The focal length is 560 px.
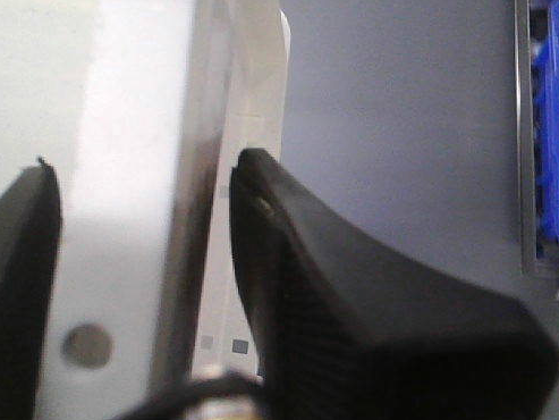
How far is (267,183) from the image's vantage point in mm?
108

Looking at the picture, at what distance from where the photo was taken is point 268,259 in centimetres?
10.1

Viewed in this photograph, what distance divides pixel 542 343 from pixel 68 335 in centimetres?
6.2

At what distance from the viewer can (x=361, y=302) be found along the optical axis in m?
0.07

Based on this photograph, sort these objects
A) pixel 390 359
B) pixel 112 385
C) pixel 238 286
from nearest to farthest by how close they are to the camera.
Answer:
pixel 390 359
pixel 112 385
pixel 238 286

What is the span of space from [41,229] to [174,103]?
0.03m

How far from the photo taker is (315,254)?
80 mm

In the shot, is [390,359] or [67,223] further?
[67,223]

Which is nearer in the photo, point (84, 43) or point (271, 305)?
point (271, 305)

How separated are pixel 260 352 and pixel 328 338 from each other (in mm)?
46

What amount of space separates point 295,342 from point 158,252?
26 millimetres

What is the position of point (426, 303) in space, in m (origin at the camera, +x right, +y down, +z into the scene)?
(0.017, 0.011, 0.065)

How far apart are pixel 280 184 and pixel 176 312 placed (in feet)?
0.10

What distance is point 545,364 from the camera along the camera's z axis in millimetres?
59

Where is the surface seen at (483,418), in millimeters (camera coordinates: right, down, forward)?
(22, 22, 62)

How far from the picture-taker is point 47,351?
83mm

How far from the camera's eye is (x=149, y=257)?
0.09 meters

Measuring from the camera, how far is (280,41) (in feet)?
0.76

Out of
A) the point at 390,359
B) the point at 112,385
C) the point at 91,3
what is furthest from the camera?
the point at 91,3

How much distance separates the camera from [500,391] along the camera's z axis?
61mm

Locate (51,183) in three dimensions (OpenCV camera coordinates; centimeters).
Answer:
(-4.4, -0.5, 11.0)

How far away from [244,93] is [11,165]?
0.475 ft

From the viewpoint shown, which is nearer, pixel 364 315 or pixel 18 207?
pixel 364 315
